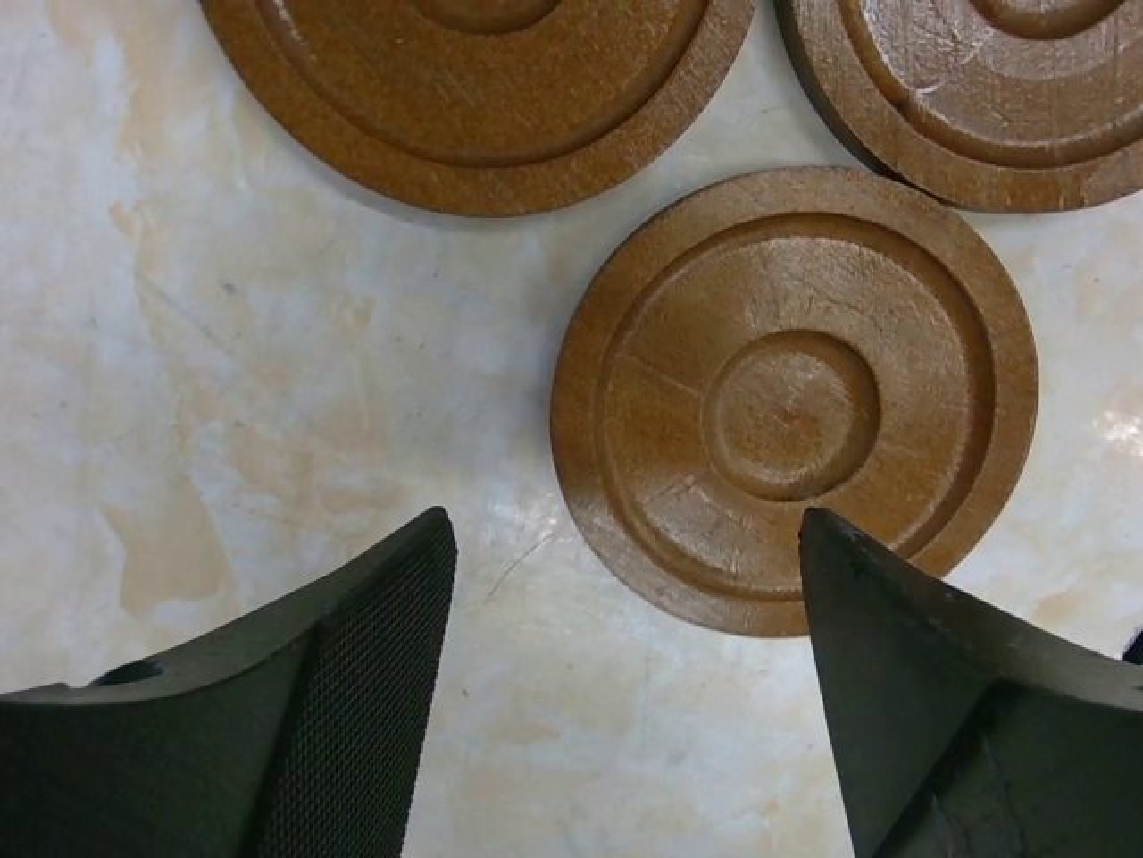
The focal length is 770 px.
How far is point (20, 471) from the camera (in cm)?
18.2
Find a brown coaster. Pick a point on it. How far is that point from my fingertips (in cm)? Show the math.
Where the fingertips would meet: pixel (627, 529), depth: about 14.9 cm
Brown coaster: pixel (795, 365), depth: about 17.4 cm
Forward = object depth - fingertip depth = 17.4 - 14.9 = 2.5 cm
Right of the fingertips: about 3.8 cm
Down from the fingertips: about -3.4 cm
Total distance = sqrt(forward^2 + right^2 + down^2) = sqrt(2.5^2 + 3.8^2 + (-3.4)^2) = 5.7 cm
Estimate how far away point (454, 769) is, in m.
0.212
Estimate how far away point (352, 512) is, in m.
0.187
